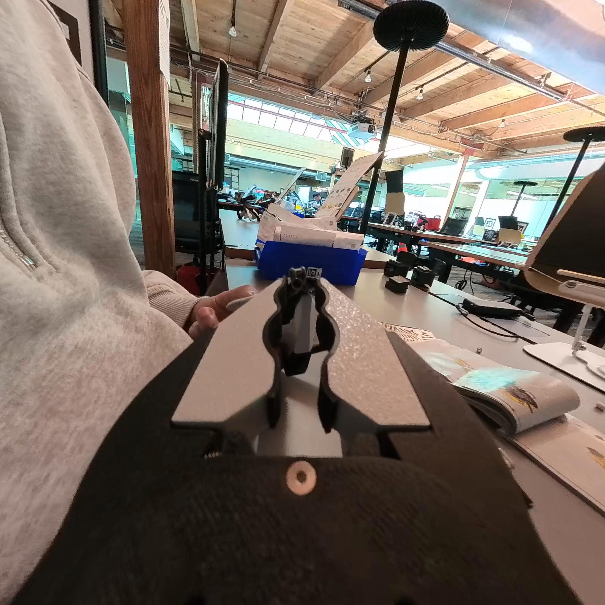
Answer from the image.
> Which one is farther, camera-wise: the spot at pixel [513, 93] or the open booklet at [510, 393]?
the spot at pixel [513, 93]
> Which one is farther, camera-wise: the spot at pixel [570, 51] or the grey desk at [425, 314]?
the spot at pixel [570, 51]
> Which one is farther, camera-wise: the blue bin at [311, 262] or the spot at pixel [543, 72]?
the spot at pixel [543, 72]
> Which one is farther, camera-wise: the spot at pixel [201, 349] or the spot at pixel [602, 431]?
the spot at pixel [602, 431]
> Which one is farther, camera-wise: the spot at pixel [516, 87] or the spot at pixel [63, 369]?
the spot at pixel [516, 87]
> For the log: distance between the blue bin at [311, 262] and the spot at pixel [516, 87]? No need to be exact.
627 cm
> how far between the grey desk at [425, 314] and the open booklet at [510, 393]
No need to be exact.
32 cm
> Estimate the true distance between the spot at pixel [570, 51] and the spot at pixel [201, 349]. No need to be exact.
410 cm
